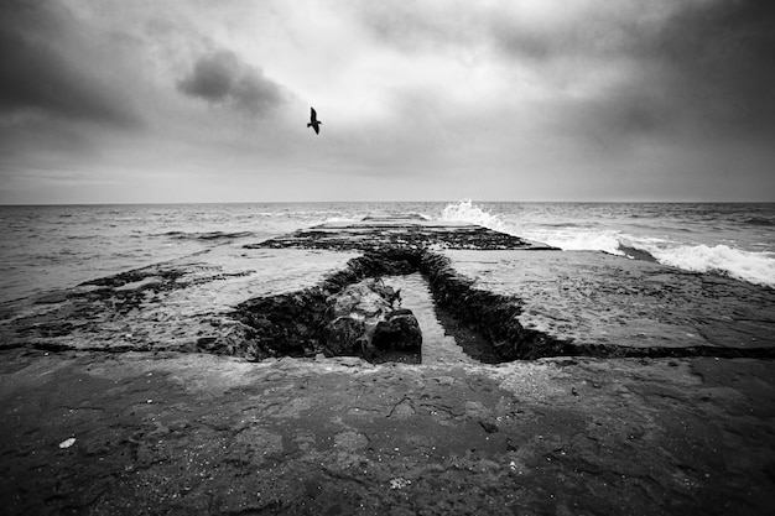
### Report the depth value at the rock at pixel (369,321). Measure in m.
3.54 m.

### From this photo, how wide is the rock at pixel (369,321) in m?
Just about 0.80 m.

